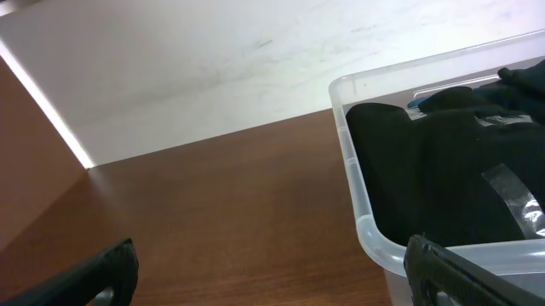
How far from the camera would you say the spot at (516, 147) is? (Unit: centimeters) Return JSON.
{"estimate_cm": 16.0}
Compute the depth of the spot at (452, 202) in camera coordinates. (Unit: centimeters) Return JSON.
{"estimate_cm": 15.5}
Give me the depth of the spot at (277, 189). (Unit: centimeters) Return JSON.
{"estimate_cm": 41.7}
